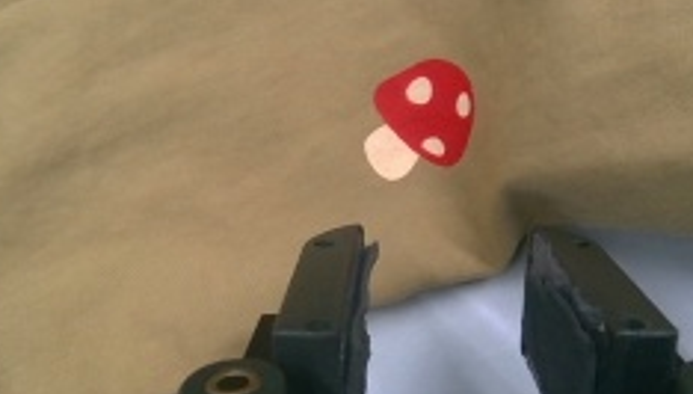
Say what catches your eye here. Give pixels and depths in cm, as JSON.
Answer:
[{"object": "mushroom", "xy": [427, 114], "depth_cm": 14.7}]

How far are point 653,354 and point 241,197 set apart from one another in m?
0.099

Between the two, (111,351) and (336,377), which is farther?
(111,351)

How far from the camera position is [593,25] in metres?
0.122

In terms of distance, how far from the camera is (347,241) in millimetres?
96

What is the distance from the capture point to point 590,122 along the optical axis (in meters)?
0.125

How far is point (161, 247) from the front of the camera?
149 millimetres

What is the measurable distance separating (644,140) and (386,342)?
65mm

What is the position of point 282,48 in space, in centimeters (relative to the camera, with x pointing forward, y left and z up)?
(14.5, 1.4, 3.2)

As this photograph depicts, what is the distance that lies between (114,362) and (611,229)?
0.352 ft

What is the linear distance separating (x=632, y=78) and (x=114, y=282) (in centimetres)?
11.7

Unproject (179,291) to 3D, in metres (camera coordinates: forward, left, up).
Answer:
(0.139, 0.035, -0.020)

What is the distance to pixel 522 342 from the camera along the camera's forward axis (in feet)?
0.387

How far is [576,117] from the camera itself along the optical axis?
0.127 m

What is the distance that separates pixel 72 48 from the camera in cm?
14.9

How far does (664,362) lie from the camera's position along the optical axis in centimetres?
6.8
